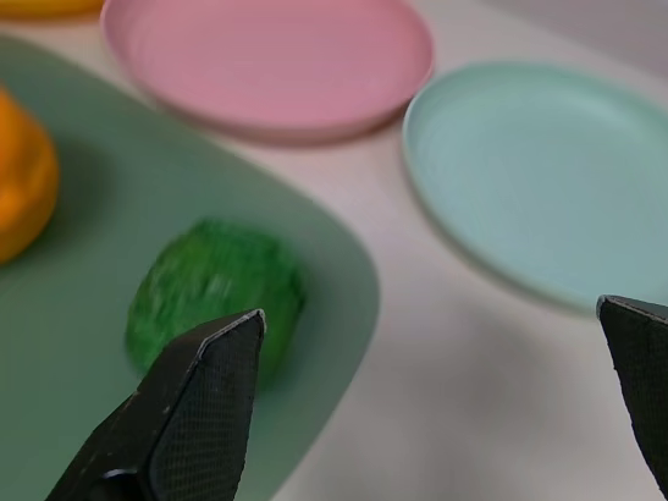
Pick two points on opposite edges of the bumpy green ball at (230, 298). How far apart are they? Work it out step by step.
Actual size ≈ 5.2 cm
Endpoints: (136, 294), (305, 302)
Apparent size = √((305 - 136)² + (302 - 294)²) = 169 px
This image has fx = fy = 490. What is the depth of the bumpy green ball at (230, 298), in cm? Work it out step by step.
Distance from the camera = focal length · actual size / apparent size = 490 · 5.2 / 169 = 15.1 cm
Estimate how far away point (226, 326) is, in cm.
8.4
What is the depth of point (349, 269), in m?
0.222
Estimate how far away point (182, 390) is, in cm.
6.5
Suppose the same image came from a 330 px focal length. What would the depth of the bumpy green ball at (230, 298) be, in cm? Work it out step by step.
Distance from the camera = focal length · actual size / apparent size = 330 · 5.2 / 169 = 10.2 cm
